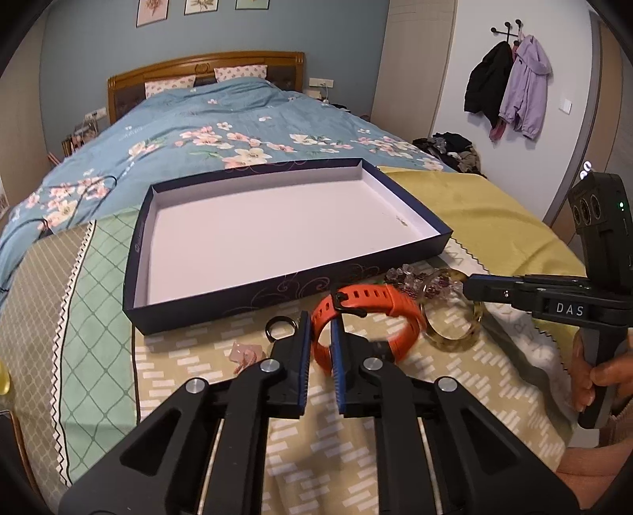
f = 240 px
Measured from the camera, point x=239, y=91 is 141.8cm away.
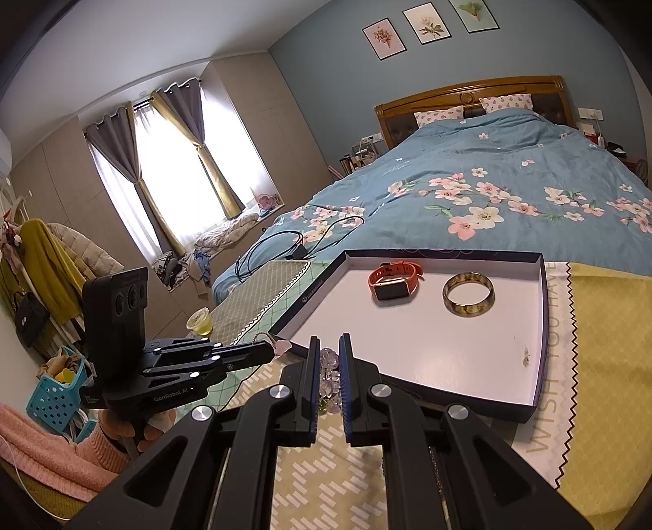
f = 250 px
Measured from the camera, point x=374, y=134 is 224.5cm away.
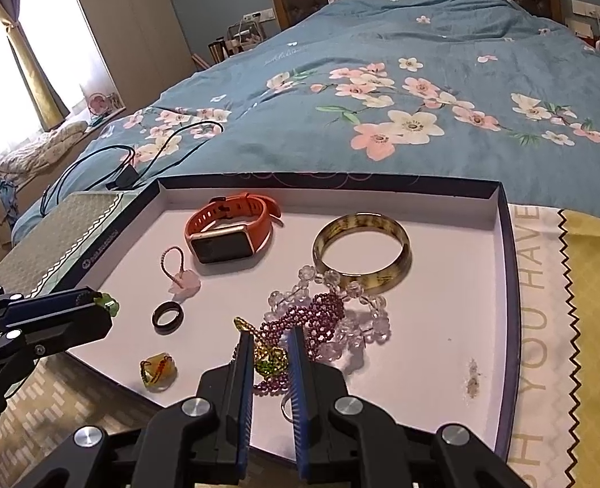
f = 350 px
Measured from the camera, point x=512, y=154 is 39.9cm away.
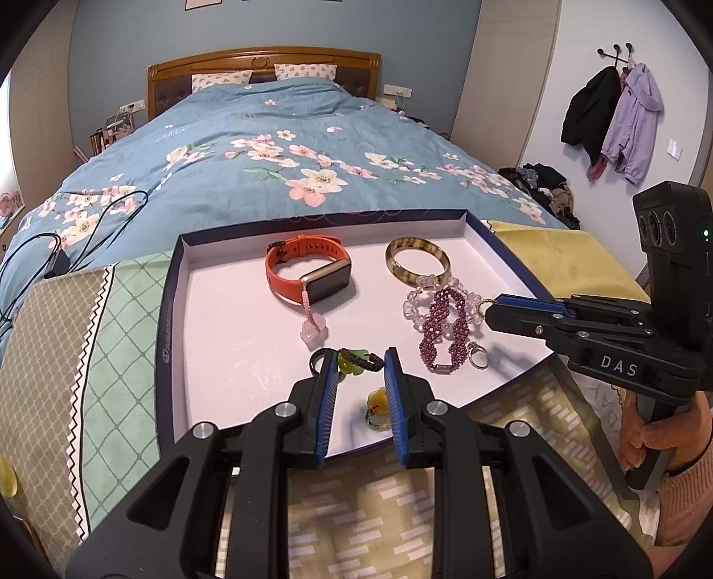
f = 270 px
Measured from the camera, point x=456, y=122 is 217.6cm away.
